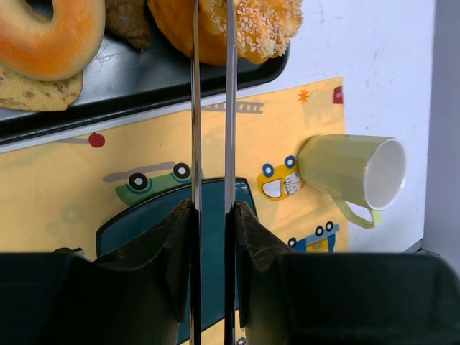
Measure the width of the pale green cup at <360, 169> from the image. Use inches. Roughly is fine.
About 5 inches.
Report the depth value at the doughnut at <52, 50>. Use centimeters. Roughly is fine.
About 18 centimeters.
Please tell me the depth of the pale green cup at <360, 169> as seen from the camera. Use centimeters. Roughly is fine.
About 29 centimeters.
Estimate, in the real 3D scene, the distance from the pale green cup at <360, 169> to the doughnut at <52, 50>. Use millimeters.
About 286 millimeters.
